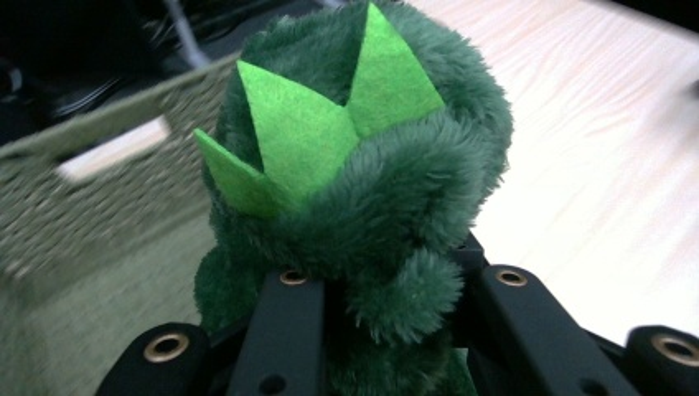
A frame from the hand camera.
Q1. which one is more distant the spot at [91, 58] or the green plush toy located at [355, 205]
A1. Probably the spot at [91, 58].

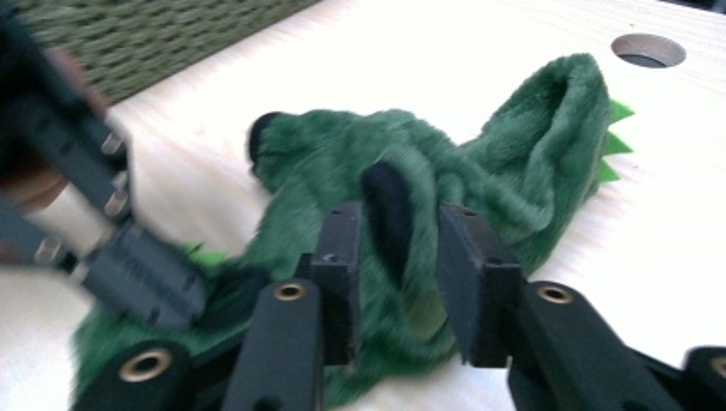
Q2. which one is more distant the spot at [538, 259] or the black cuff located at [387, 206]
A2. Probably the spot at [538, 259].

